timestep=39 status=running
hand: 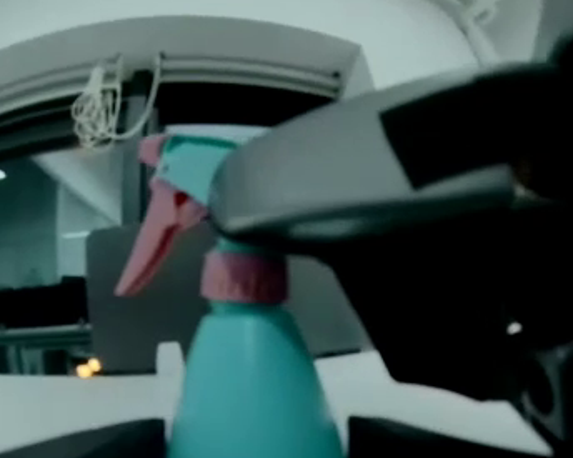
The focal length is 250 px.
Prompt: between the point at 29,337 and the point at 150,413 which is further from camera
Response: Probably the point at 29,337.

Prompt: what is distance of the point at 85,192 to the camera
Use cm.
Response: Close to 98.7 cm.

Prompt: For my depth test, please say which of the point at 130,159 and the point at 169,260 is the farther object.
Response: The point at 130,159, it's more distant.

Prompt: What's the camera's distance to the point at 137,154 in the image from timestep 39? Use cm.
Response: Close to 76.5 cm.

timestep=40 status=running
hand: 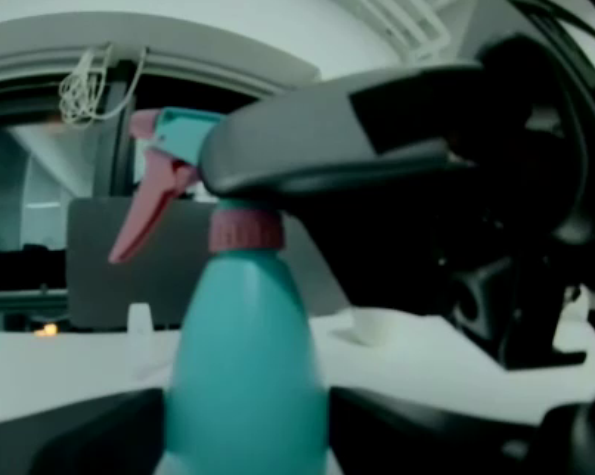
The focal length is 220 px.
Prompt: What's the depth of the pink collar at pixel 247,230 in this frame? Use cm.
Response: The pink collar at pixel 247,230 sits about 7.9 cm away.

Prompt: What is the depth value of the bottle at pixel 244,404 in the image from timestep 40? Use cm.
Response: Estimated at 4.1 cm.

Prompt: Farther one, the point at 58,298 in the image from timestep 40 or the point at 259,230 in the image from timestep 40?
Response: I think the point at 58,298 in the image from timestep 40.

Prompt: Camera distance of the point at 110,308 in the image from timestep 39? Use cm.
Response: Roughly 32.1 cm.

